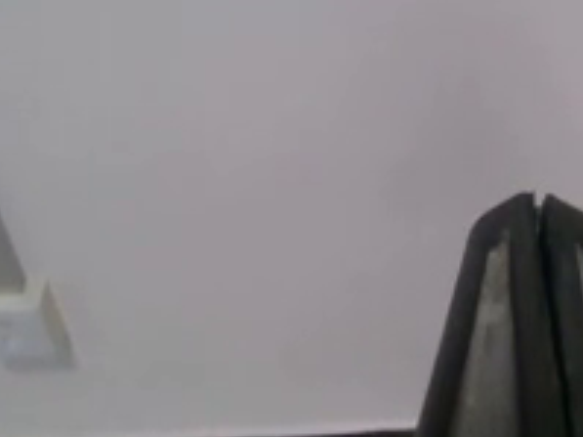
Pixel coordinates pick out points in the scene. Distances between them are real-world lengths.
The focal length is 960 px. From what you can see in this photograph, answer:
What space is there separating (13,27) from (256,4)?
0.177 meters

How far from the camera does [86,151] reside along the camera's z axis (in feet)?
2.667

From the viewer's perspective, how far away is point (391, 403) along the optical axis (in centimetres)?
99.7

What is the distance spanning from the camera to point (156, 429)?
103.8 centimetres

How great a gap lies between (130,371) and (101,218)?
0.195 m

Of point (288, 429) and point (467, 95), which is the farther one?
point (288, 429)

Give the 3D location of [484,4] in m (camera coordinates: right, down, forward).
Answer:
(0.143, -0.157, 0.702)

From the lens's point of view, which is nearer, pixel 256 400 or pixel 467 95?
pixel 467 95

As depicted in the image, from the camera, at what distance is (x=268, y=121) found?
30.78 inches

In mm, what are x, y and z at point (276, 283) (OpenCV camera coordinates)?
(-9, 59, 896)

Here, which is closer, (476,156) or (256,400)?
(476,156)

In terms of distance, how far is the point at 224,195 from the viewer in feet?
2.733

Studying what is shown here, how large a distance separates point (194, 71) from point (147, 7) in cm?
5.9

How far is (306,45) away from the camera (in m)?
0.737

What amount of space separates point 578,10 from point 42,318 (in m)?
0.536

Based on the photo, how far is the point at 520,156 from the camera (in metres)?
0.788

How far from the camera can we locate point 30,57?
2.499 feet

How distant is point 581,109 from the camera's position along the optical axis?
754mm

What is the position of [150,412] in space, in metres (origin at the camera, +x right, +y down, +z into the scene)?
(-0.139, 0.199, 1.021)

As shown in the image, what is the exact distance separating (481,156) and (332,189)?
128 millimetres

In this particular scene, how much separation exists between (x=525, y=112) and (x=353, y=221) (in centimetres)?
18.0
